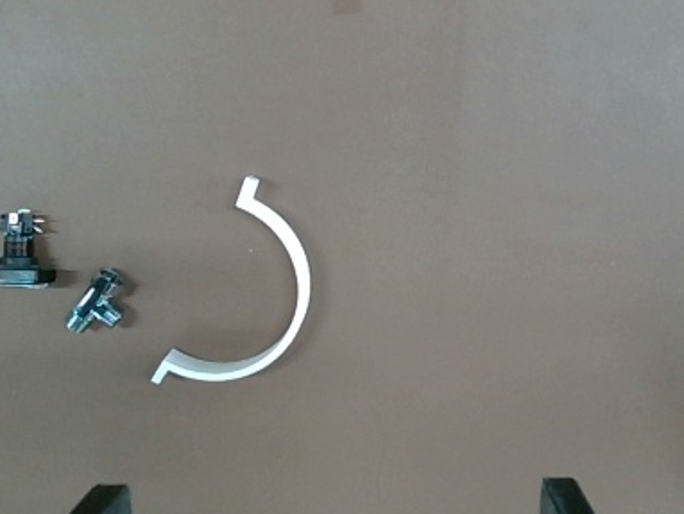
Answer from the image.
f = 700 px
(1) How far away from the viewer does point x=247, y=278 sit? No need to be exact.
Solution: Looks like 604 mm.
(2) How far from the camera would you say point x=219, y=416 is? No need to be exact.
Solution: Estimated at 628 mm.
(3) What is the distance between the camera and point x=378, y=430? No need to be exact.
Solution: I'd estimate 619 mm.
